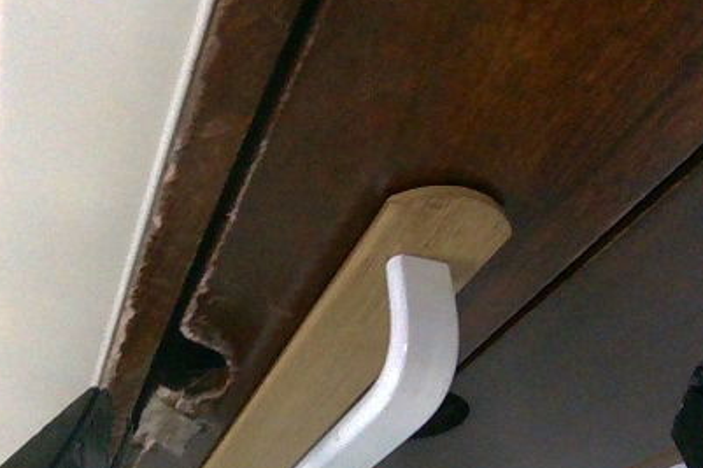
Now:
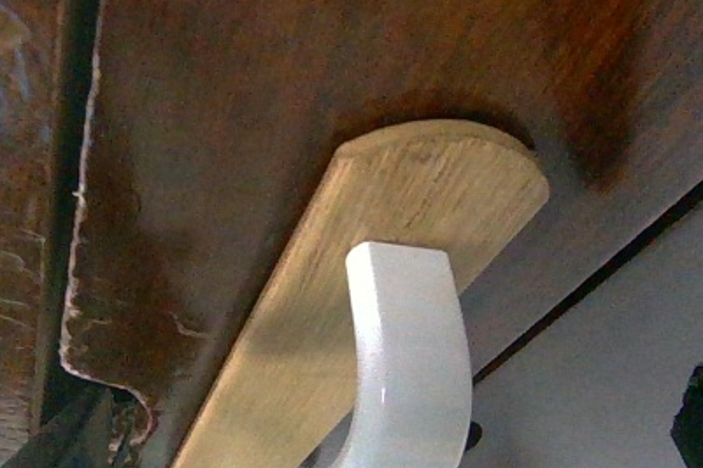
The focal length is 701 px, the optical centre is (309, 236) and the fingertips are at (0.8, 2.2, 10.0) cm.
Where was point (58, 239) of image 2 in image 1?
[207, 242]
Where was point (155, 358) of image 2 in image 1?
[247, 328]
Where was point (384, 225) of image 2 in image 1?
[411, 244]
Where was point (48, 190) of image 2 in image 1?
[212, 211]
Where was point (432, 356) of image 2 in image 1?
[436, 324]
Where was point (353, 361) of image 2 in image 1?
[385, 329]
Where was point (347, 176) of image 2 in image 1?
[393, 214]
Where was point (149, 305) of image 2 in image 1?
[254, 288]
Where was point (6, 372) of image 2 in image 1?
[142, 332]
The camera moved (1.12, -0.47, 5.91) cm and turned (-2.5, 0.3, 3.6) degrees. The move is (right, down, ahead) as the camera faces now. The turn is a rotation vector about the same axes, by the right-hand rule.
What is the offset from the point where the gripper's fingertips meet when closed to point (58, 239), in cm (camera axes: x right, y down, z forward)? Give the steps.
Same point in image 1: (207, 242)
Lens distortion: small
With the camera's turn undone = (207, 242) rotated by (2.5, -0.3, -3.6) degrees = (203, 218)
Parallax in x = 203 − 58 = 145 px
Pixels from centre = 203 − 309 = -106 px
Depth = (focal length × move right − pixels from centre × move ahead) / parallax = (701 × 1.12 − (-106) × 5.91) / 145 = (785.12 − (-626.46)) / 145 = 1411.58 / 145 = 9.7 cm
Right of the camera = (x − centre x) × depth / focal length = (58 − 309) × 9.7 / 701 = -3.5 cm
Down from the camera = (y − centre y) × depth / focal length = (239 − 236) × 9.7 / 701 = 0.0 cm
From the fingertips = (right, down, depth) − fingertips = (-3.5, 0.0, 9.7) − (0.8, 2.2, 10.0) = (-4.3, -2.2, -0.3) cm
If I closed now, would that point be between the fingertips? no
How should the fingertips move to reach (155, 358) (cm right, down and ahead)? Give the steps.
Same point in image 1: (247, 328)
Lens distortion: small
With the camera's turn undone = (247, 328) rotated by (2.5, -0.3, -3.6) degrees = (249, 301)
Parallax in x = 249 − 155 = 94 px
Pixels from centre = 249 − 309 = -60 px
Depth = (focal length × move right − pixels from centre × move ahead) / parallax = (701 × 1.12 − (-60) × 5.91) / 94 = (785.12 − (-354.6)) / 94 = 1139.72 / 94 = 12.1 cm
Right of the camera = (x − centre x) × depth / focal length = (155 − 309) × 12.1 / 701 = -2.7 cm
Down from the camera = (y − centre y) × depth / focal length = (358 − 236) × 12.1 / 701 = 2.1 cm
From the fingertips = (right, down, depth) − fingertips = (-2.7, 2.1, 12.1) − (0.8, 2.2, 10.0) = (-3.5, -0.1, 2.1) cm
If I closed now, would that point be between the fingertips? no
